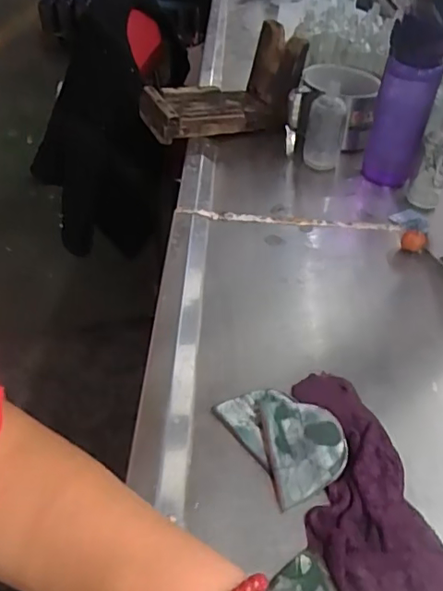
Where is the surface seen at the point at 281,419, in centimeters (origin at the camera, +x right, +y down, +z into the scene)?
(4.8, 9.8, 44.2)

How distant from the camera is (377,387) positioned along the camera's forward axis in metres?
0.502

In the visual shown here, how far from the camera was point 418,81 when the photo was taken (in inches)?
26.52

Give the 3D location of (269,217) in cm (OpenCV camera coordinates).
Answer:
(6.2, -9.9, 69.0)

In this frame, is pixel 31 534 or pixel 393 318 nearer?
pixel 31 534

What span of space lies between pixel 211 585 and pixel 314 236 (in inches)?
18.35

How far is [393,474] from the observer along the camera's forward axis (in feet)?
1.367

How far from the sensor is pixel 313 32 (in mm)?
1000

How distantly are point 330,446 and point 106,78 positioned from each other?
1004 mm

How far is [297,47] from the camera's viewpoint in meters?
0.805

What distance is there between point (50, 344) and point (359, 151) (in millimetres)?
876

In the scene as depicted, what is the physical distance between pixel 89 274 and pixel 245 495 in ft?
4.089

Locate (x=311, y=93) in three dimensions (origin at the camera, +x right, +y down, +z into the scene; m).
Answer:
(0.134, -0.301, 0.797)

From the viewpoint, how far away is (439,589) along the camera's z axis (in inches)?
14.33

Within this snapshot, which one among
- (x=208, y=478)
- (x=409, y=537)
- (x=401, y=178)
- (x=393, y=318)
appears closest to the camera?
(x=409, y=537)

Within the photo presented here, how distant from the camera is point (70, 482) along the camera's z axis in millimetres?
317

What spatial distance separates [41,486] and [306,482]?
191 mm

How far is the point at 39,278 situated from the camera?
167.7 centimetres

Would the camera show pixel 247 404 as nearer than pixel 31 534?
No

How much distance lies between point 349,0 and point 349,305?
119.5 centimetres

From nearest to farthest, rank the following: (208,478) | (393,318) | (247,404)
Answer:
(208,478) < (247,404) < (393,318)

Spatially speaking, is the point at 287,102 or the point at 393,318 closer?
the point at 393,318

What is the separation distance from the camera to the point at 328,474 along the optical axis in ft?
1.353
